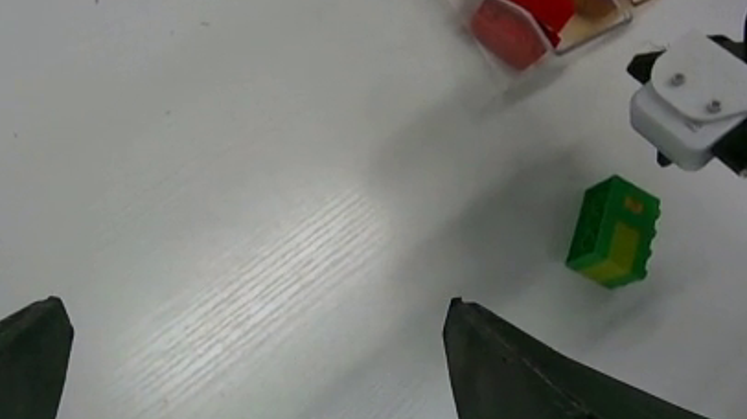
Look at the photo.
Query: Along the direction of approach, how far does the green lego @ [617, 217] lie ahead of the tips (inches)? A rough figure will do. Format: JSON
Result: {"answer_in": 9}
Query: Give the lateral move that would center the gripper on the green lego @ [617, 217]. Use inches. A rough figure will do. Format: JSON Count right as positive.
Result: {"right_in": 9}
